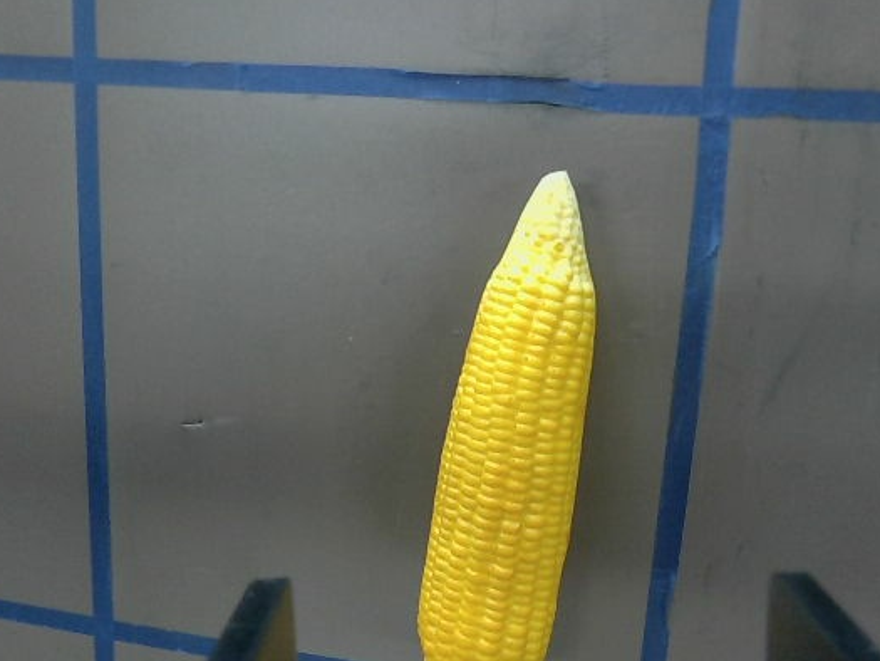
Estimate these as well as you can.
Question: Is the corn within a radius of 0.04 metres around the gripper fingertips? Write 1 for yes and 0 for no.
Answer: 0

